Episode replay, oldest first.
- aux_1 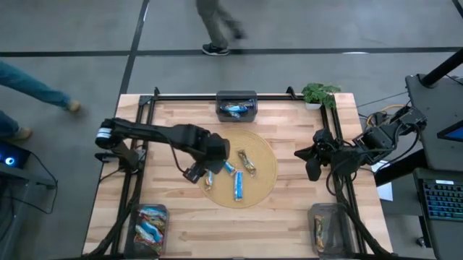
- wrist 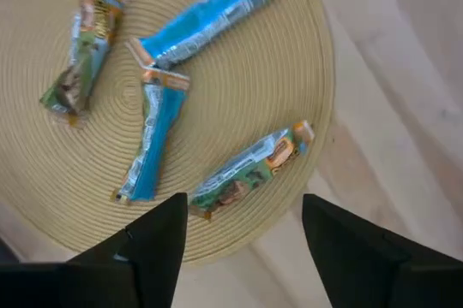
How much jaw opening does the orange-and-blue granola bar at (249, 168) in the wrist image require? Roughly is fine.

33 mm

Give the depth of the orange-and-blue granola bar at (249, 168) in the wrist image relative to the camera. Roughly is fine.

Around 245 mm.

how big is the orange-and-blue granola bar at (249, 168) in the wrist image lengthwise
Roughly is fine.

About 128 mm.

